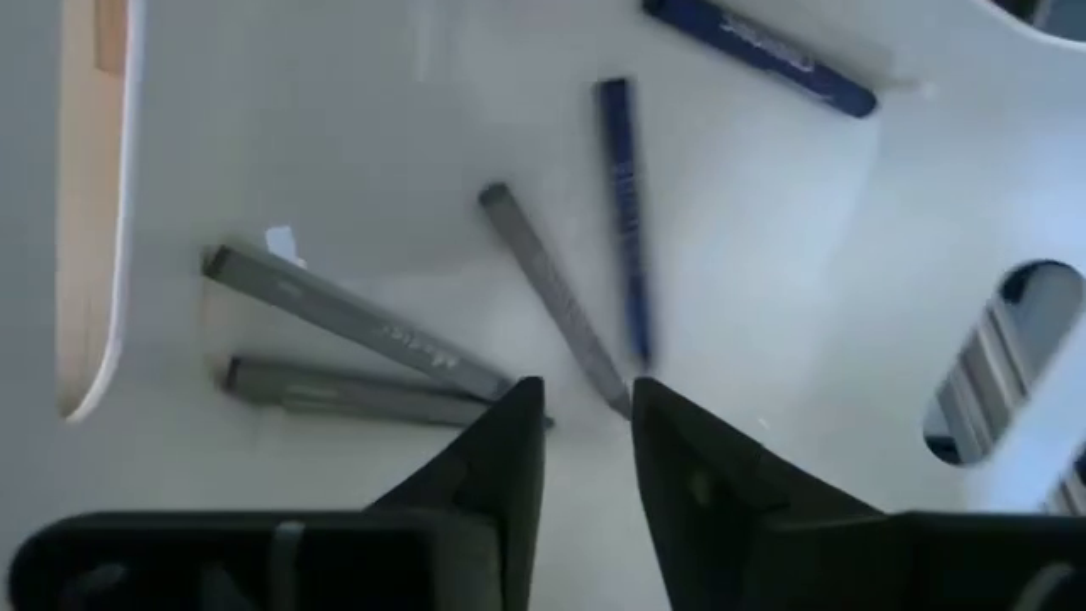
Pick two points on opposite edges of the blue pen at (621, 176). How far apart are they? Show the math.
Physical span ~ 7.1 cm
Edges: (614, 80), (635, 349)
Span in pixels = sqrt((635 - 614)**2 + (349 - 80)**2) = 270 px
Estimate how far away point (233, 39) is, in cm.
10.7
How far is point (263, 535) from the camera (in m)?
0.035
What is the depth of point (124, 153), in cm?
10.8
